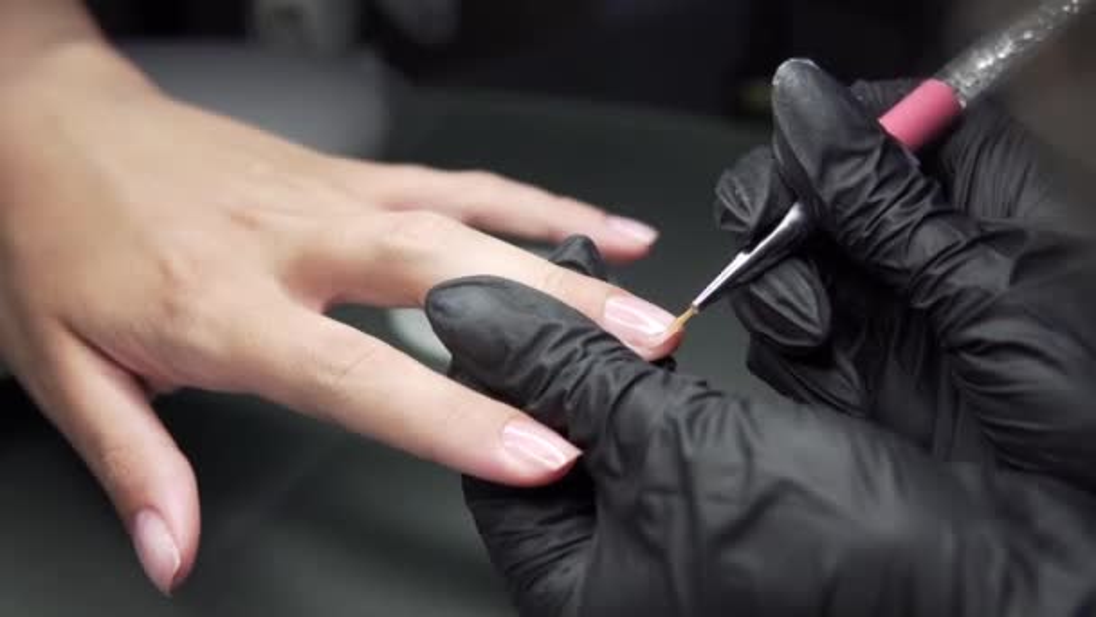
1. Give me the width of the pink brush handle, please. (in inches)
0.4 inches
